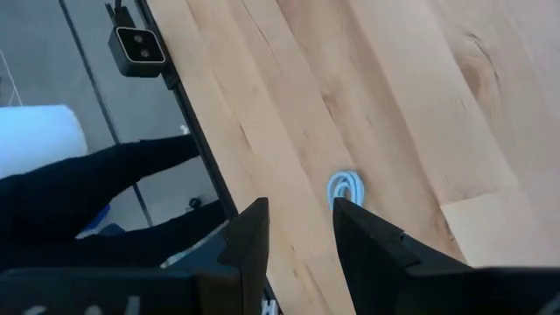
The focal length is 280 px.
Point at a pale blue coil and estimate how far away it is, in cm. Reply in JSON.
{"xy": [348, 189], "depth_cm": 23.6}
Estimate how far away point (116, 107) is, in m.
1.99
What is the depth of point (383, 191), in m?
0.22
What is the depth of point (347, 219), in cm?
9.0
